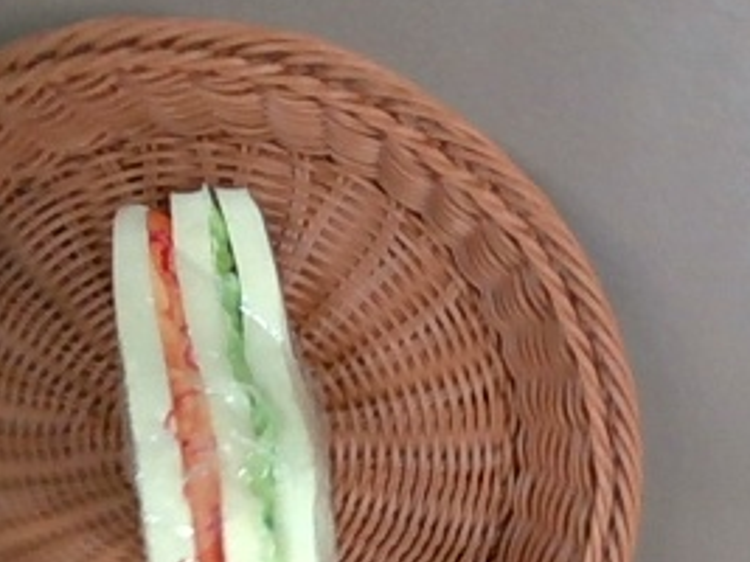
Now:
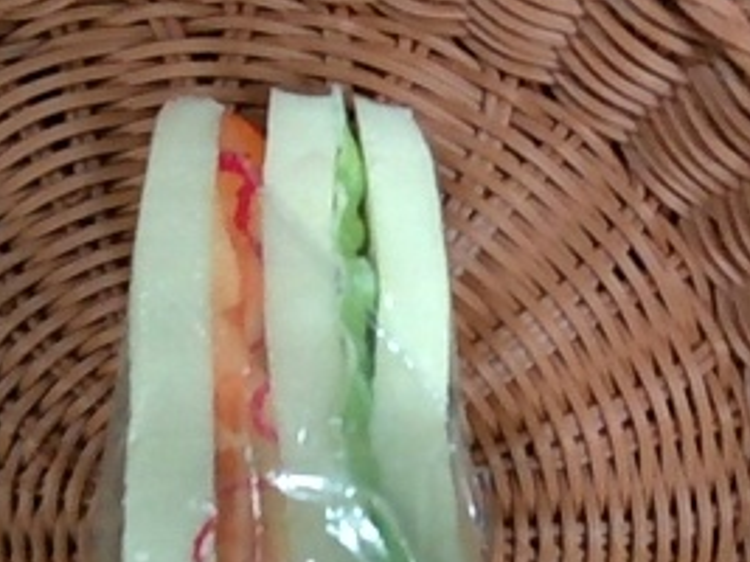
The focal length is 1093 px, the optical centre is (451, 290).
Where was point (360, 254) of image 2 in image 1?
[230, 271]
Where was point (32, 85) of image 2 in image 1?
[44, 213]
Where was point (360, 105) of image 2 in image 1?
[219, 193]
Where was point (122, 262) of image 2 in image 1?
[110, 300]
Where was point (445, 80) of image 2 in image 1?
[273, 165]
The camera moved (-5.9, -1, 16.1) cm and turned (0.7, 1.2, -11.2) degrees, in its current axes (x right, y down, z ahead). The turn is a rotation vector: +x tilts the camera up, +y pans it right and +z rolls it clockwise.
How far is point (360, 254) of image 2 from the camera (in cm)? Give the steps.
In image 1: (230, 271)
Lens distortion: small
Without the rotation = (230, 271) rotated by (-0.7, -1.2, 11.2) degrees = (213, 239)
Shift in x = 213 − 360 = -147 px
Pixels from centre = 213 − 451 = -238 px
Depth = (focal length × move right − pixels from centre × move ahead) / shift = (1093 × (-5.9) − (-238) × 16.1) / (-147) = (-6448.7 − (-3831.8)) / (-147) = -2616.9 / (-147) = 17.8 cm
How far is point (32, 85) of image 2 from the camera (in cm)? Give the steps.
In image 1: (44, 213)
Lens distortion: small
Without the rotation = (44, 213) rotated by (-0.7, -1.2, 11.2) degrees = (40, 145)
Shift in y = 145 − 85 = 60 px
Pixels from centre = 145 − 290 = -145 px
Depth = (focal length × move down − pixels from centre × move ahead) / shift = (1093 × (-1) − (-145) × 16.1) / 60 = (-1093 − (-2334.5)) / 60 = 1241.5 / 60 = 20.7 cm
